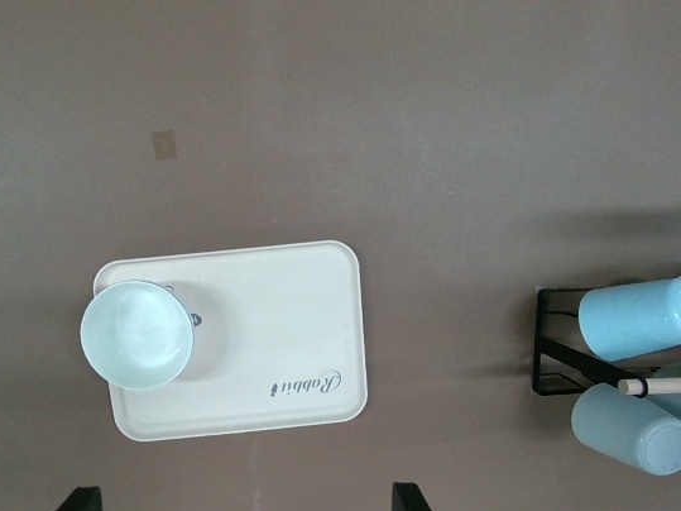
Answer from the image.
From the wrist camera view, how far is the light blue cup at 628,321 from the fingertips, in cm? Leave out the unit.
44.5
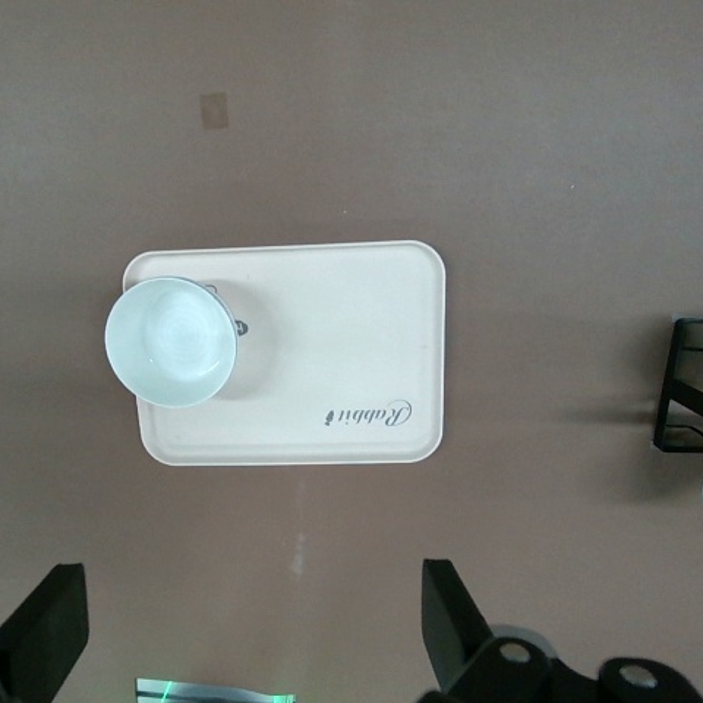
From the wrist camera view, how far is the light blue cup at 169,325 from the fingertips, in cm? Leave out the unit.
40.8
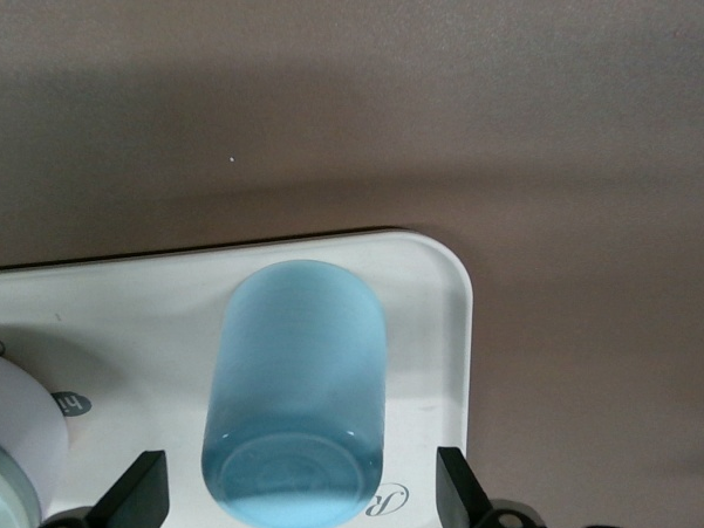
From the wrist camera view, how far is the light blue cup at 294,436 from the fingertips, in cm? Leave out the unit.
4.1
